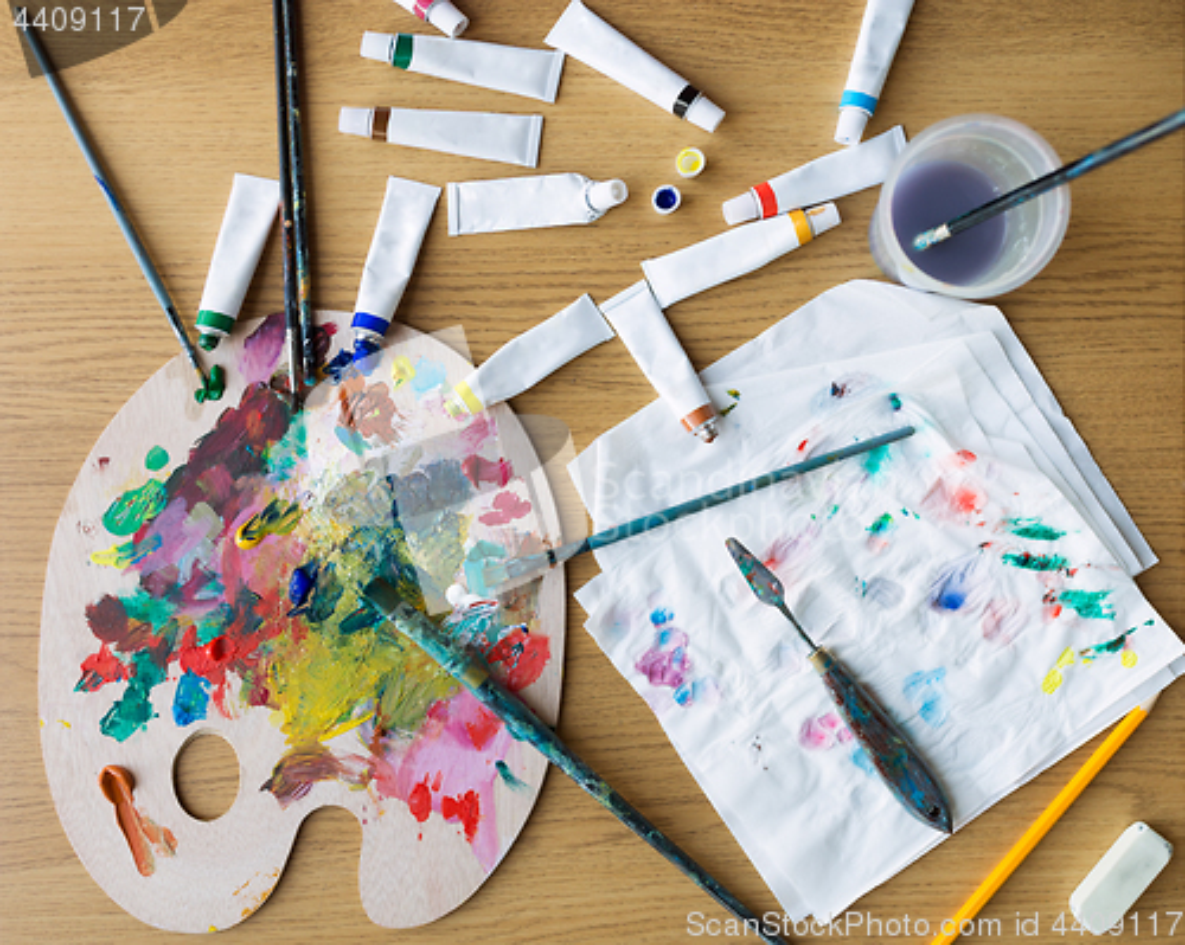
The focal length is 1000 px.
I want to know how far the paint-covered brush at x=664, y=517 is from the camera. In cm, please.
About 46.6cm.

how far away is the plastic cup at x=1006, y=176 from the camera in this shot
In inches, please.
About 18.0in.

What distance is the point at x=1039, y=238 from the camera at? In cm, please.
About 44.9cm.

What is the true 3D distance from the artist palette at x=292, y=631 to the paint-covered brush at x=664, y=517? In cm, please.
About 18.4cm.

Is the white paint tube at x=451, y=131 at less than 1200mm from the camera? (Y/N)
Y.

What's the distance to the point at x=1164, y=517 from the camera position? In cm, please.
About 47.1cm.

